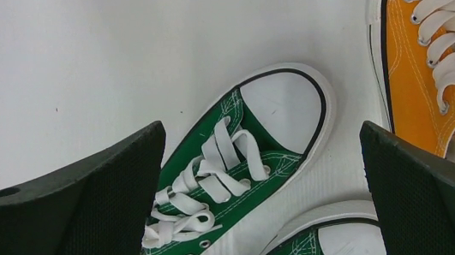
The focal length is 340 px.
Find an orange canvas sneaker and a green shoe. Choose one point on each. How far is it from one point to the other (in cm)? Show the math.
Orange canvas sneaker: pixel (434, 40), depth ≈ 22.4 cm
Green shoe: pixel (263, 133), depth ≈ 24.8 cm
Offset in the image plane ≈ 13.3 cm
Depth offset = 24.8 - 22.4 = 2.4 cm
Distance = √(offset in the image plane² + depth offset²) = √(13.3² + 2.4²) = 13.5 cm
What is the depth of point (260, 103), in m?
0.254
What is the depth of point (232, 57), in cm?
30.4
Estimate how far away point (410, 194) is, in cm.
9.6
